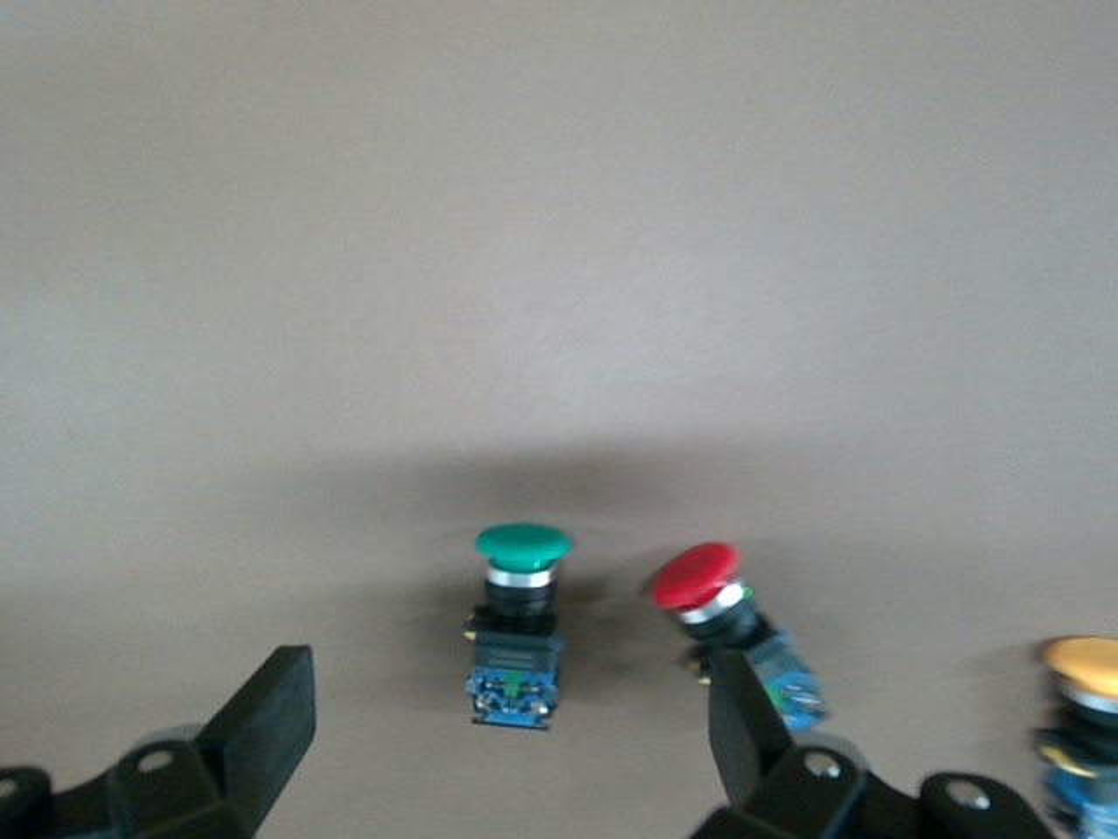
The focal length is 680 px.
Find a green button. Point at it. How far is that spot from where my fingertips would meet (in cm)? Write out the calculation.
Where the fingertips would meet: pixel (518, 668), depth: about 16.4 cm
Green button: pixel (521, 549), depth: about 26.9 cm
Ahead = object depth - fingertip depth = 26.9 - 16.4 = 10.5 cm
Right of the fingertips: about -0.6 cm
Down from the fingertips: about -0.9 cm
Total distance = sqrt(ahead^2 + right^2 + down^2) = sqrt(10.5^2 + (-0.6)^2 + (-0.9)^2) = 10.6 cm
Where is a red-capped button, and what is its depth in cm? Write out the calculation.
Location: (701, 572)
Opposite edges: (664, 607), (727, 544)
Size in the image = sqrt((727 - 664)^2 + (607 - 544)^2) = 89 px
True size: about 3.7 cm
Depth = focal length * true size / size in the image = 680 * 3.7 / 89 = 28.3 cm
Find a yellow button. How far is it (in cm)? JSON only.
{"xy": [1085, 663], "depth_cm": 27.3}
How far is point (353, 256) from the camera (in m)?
0.299
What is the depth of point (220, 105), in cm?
30.1
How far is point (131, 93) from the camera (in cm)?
30.3
